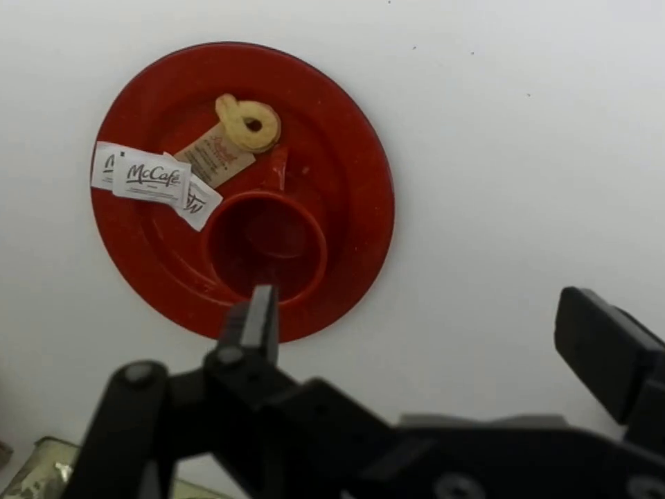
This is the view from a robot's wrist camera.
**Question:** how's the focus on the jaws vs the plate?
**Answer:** The plate and packets are fairly sharp, while the jaws up close are blurry.

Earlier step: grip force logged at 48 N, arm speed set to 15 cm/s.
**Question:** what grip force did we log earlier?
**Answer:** The logged grip force was 48 N.

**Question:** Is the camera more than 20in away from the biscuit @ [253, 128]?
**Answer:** No.

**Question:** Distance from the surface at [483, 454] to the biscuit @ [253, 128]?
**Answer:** 14in.

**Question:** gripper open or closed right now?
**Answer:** Open, jaws wide apart

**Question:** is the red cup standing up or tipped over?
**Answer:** Upright, opening facing up

